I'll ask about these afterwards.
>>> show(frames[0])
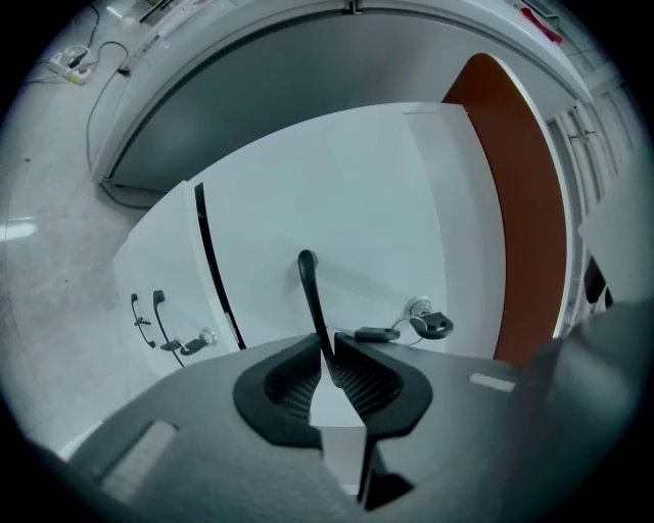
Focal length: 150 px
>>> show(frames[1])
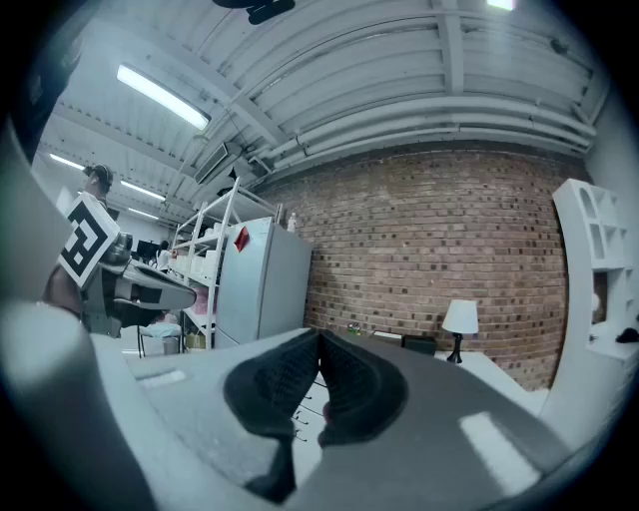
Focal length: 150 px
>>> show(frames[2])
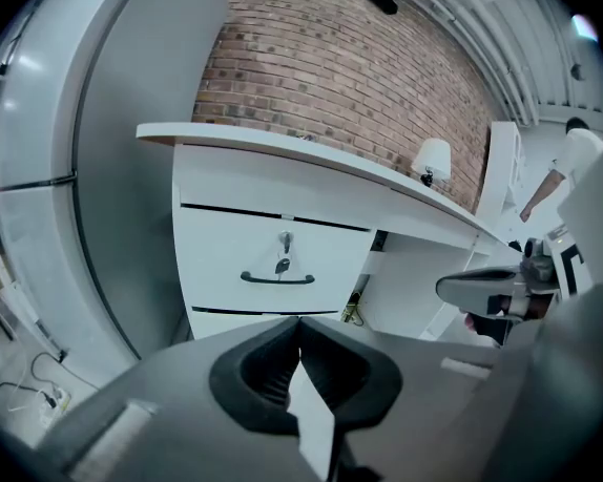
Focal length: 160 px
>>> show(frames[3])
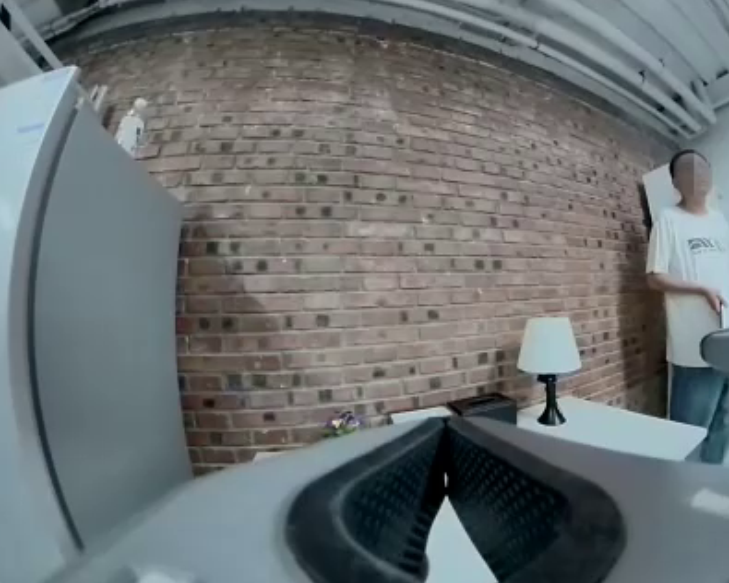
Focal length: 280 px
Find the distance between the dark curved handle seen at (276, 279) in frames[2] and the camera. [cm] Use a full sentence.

The dark curved handle seen at (276, 279) in frames[2] has a depth from the camera of 25.9 centimeters.

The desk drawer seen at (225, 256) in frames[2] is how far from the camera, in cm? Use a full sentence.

The depth of the desk drawer seen at (225, 256) in frames[2] is 22.5 centimeters.

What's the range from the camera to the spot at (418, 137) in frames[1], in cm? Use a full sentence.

Seen from the camera, the spot at (418, 137) in frames[1] lies at a depth of 117.5 centimeters.

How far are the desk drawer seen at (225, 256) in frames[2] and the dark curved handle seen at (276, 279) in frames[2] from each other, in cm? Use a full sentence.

distance from the desk drawer seen at (225, 256) in frames[2] to the dark curved handle seen at (276, 279) in frames[2] is roughly 9.2 centimeters

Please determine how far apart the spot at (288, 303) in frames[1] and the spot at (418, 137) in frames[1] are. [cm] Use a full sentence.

As the crow flies, the spot at (288, 303) in frames[1] to the spot at (418, 137) in frames[1] is 206.4 centimeters.

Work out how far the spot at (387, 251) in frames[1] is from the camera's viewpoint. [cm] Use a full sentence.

The distance from the camera to the spot at (387, 251) in frames[1] is 115.1 centimeters.

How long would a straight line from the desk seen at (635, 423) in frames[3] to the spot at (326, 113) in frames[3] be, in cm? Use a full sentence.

From the desk seen at (635, 423) in frames[3] to the spot at (326, 113) in frames[3] it is 159.9 centimeters.

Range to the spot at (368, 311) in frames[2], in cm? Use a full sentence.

The depth of the spot at (368, 311) in frames[2] is 92.8 centimeters.

